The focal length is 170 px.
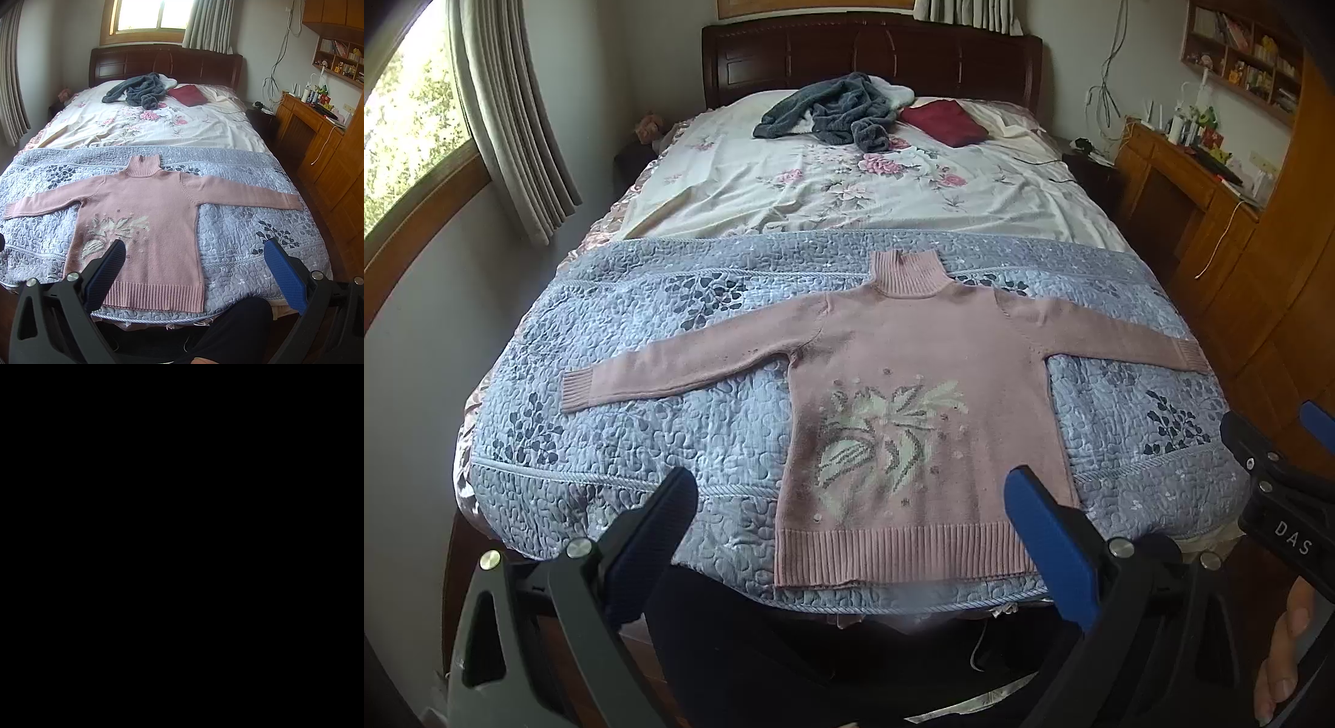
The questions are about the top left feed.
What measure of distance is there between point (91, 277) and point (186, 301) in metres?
0.400

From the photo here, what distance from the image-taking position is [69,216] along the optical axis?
0.526m

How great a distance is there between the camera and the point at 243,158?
2.861 ft

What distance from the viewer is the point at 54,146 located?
2.722 feet

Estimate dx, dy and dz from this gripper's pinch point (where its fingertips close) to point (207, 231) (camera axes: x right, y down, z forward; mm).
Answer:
(72, 117, 404)

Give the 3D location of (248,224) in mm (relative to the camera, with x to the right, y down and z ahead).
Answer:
(233, 150, 561)

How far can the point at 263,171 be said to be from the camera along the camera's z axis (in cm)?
78.9

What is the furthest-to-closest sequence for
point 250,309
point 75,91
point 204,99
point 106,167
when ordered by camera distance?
point 75,91
point 204,99
point 106,167
point 250,309

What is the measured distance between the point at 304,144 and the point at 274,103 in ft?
2.361

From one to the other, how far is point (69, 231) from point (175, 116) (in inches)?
39.25

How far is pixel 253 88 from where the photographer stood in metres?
1.882

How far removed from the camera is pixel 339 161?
1.058 m

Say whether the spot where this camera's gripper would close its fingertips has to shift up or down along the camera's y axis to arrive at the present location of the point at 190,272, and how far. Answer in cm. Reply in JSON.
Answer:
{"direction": "down", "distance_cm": 21.0}

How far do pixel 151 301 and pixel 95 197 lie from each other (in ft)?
1.412

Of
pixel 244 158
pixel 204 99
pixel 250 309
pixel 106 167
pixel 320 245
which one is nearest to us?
pixel 250 309

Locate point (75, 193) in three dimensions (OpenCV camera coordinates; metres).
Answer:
(-0.443, 0.039, 0.614)

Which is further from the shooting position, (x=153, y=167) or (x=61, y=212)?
(x=153, y=167)

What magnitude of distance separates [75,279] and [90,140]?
3.229 feet

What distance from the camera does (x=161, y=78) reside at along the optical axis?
1586 millimetres

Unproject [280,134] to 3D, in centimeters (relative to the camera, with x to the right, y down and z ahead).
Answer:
(133.3, -67.7, 201.1)

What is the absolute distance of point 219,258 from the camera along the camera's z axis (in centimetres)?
46.8

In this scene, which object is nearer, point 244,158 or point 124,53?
point 244,158

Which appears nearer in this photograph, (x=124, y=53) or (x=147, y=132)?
(x=147, y=132)

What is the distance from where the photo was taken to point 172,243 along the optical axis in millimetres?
497

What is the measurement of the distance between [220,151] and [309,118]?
1437 mm

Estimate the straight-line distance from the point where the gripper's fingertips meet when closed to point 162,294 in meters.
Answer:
0.373

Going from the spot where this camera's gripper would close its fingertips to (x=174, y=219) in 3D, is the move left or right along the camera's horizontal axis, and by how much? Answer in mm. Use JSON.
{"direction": "left", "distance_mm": 39}
